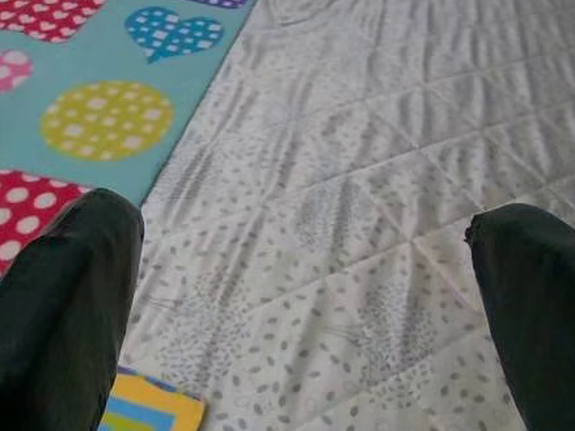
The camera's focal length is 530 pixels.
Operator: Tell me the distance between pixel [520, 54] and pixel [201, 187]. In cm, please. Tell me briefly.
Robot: Around 53.7 centimeters, point to point.
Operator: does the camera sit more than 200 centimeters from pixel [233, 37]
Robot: no
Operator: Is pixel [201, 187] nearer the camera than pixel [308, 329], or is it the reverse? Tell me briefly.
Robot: Pixel [308, 329] sits closer.
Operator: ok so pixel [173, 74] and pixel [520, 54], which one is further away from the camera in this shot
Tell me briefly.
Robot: I think pixel [520, 54].
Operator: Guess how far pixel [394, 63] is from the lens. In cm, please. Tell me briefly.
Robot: It's about 70.3 centimeters away.
